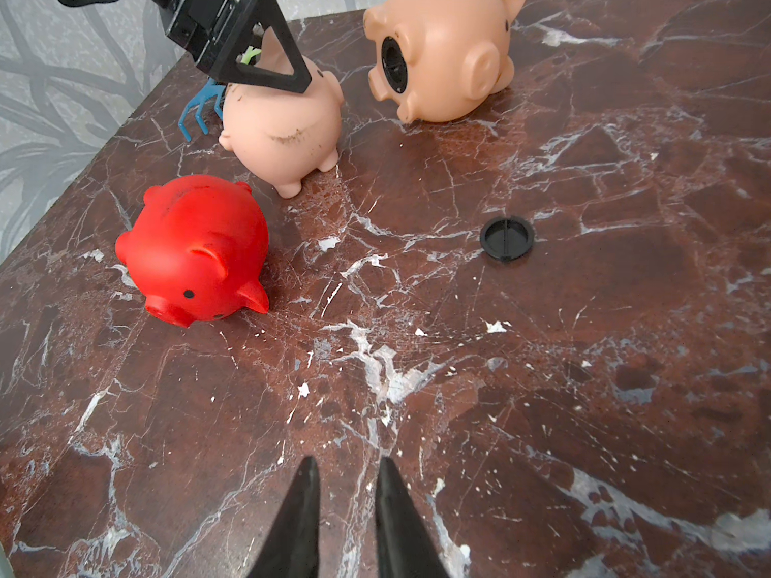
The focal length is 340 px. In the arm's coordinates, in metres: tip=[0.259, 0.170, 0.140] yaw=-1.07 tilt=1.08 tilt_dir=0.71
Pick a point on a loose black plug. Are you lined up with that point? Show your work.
Loose black plug: at (506, 238)
Going straight down, the gripper lands at: (427, 495)
Error right in the image ≈ 0.077 m
Error up in the image ≈ 0.151 m
Image right, in the arm's axes = (cos(yaw), sin(yaw)) = (cos(-1.07), sin(-1.07)) = (0.480, -0.877)
Image up, in the arm's axes = (-sin(yaw), cos(yaw)) = (0.877, 0.480)
Move = error right × image right + error up × image up = 0.077 × (0.480, -0.877) + 0.151 × (0.877, 0.480) = (0.169, 0.005) m
Goal = tip + move = (0.259, 0.170) + (0.169, 0.005) = (0.428, 0.175) m
Distance to move = √(0.169² + 0.005²) = 0.169 m
Lined up (within 0.02 m)? 0.169 ≥ 0.02, so no
